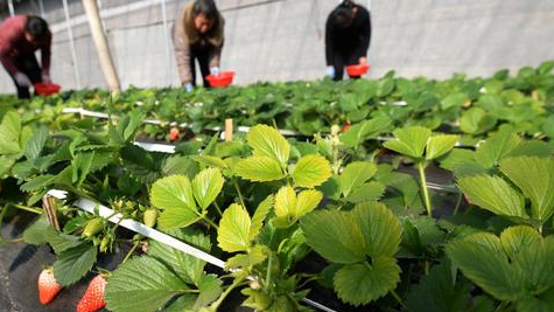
Estimate the black coat seen at 348,36's real width, not how big it looks in the image.

0.53 m

What is the depth value of the black coat seen at 348,36?

4.71 m

